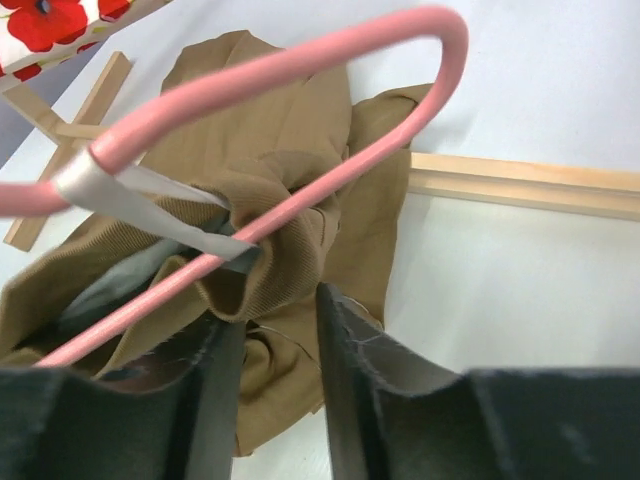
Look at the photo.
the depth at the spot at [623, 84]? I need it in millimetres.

369 mm.

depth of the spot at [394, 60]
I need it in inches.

17.2 in.

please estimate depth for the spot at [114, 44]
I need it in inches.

22.4 in.

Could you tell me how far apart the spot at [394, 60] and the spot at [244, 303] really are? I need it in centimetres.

38.6 cm.

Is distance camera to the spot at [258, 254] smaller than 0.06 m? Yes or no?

No.

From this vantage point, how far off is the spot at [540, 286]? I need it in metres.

0.315 m.

